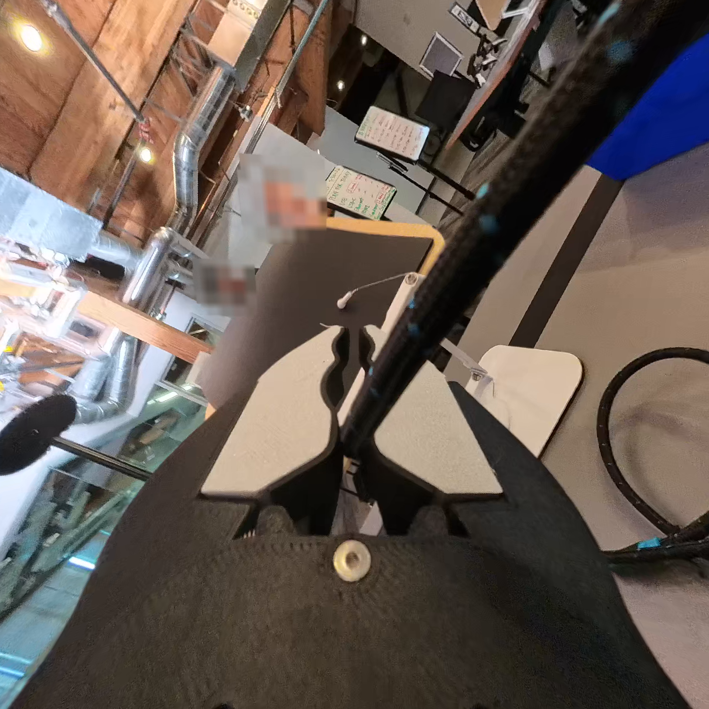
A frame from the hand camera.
Operator: What's the spatial distance between the spot at 535,274 and the spot at 82,582 (metres)? Digits only.
Robot: 6.83
Operator: What is the depth value of the spot at 82,582 (metres)? Digits only.
Robot: 4.42
Operator: Between the spot at 267,329 and the spot at 162,240, which is at greater depth?
Robot: spot at 162,240
Operator: Looking at this photo, would you say the spot at 179,308 is nearer to the camera than the spot at 535,274?
Robot: No
Operator: dist the spot at 113,395 to the spot at 162,240 (metres)? Digits only.
Robot: 1.77
